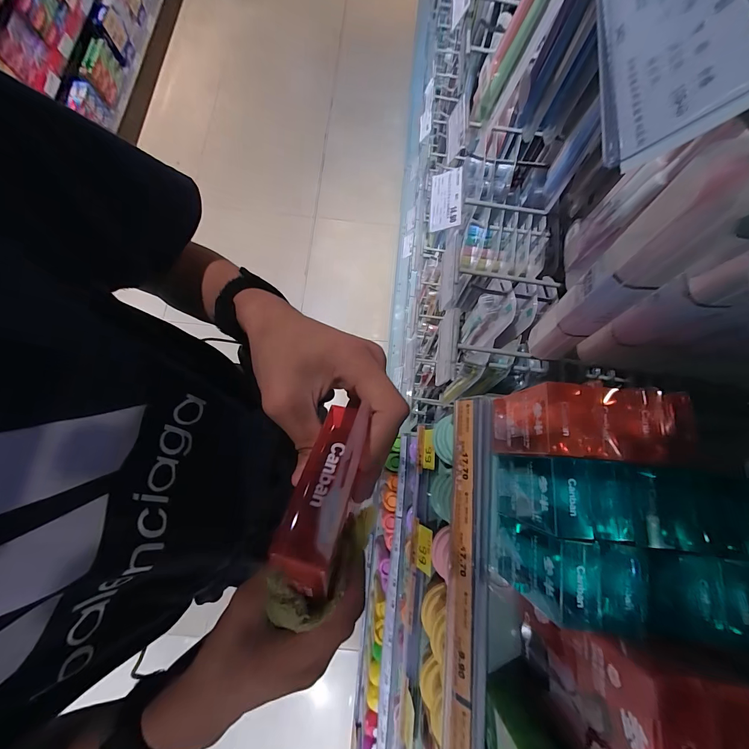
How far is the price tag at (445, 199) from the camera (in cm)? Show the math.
Endpoints: (448, 170), (444, 230)
Real size ~ 7.3 cm
Size in pixels = sqrt((448 - 444)**2 + (230 - 170)**2) = 60 px
Focal length ~ 340 px
Distance = focal length * real size / size in pixels = 340 * 7.3 / 60 = 41.4 cm
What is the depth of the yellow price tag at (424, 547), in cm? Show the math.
Endpoints: (424, 525), (423, 573)
Real size ~ 8.2 cm
Size in pixels = sqrt((424 - 423)**2 + (573 - 525)**2) = 48 px
Distance = focal length * real size / size in pixels = 340 * 8.2 / 48 = 58.1 cm
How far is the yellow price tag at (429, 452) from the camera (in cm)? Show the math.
Endpoints: (430, 428), (428, 470)
Real size ~ 7.7 cm
Size in pixels = sqrt((430 - 428)**2 + (470 - 428)**2) = 42 px
Distance = focal length * real size / size in pixels = 340 * 7.7 / 42 = 62.3 cm
